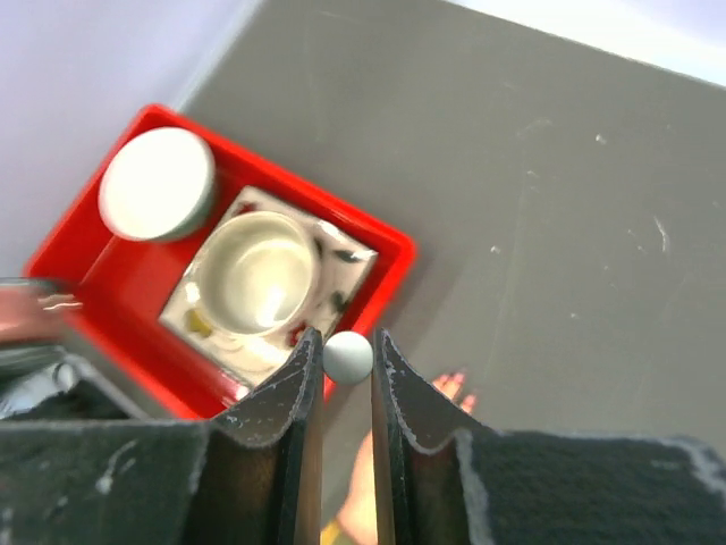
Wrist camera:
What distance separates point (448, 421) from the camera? 7.5 cm
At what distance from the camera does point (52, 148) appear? 62.7 cm
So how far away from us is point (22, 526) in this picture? 3.0 cm
